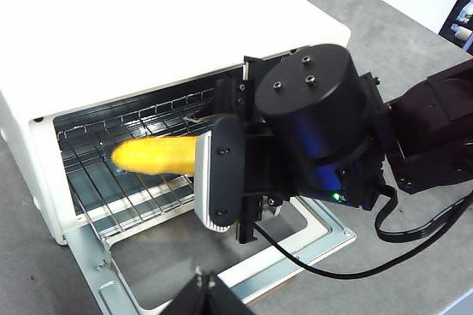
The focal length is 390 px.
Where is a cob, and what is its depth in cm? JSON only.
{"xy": [155, 156], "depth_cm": 36.2}
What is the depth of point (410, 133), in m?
0.235
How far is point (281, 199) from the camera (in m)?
0.290
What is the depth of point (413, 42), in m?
0.861
